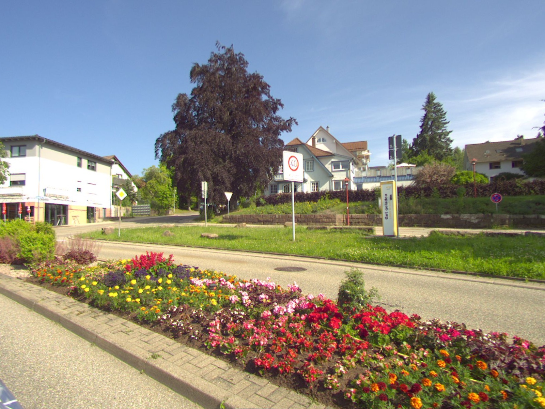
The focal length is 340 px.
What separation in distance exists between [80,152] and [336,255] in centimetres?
3843

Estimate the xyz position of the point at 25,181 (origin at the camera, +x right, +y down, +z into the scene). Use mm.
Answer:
(-25053, -2315, 33050)

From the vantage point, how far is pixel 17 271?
7231 millimetres

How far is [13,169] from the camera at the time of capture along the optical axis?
33176 mm

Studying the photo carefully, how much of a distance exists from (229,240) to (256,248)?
2379 millimetres

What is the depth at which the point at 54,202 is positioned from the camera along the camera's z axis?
116ft

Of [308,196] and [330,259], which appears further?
[308,196]

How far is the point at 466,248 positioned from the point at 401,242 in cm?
179

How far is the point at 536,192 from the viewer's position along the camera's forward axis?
113 feet

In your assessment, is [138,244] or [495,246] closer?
[495,246]

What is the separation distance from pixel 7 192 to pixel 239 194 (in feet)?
77.5

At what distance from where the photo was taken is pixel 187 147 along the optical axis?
30.3m

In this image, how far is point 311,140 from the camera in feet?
207

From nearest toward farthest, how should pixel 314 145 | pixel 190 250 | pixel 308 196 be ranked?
pixel 190 250 < pixel 308 196 < pixel 314 145

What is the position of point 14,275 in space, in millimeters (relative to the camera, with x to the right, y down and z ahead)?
(-5525, 1478, 6976)

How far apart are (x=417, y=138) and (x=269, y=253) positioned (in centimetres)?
7830

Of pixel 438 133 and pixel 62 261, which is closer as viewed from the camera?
pixel 62 261

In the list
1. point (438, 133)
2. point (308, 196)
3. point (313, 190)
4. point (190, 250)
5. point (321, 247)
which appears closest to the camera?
point (321, 247)

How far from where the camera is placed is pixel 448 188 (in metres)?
36.8

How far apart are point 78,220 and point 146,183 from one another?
54.5ft

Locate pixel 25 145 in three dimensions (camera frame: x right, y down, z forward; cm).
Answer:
(-2522, -586, 3324)

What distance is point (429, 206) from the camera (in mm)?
27123

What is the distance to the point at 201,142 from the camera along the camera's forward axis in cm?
3006
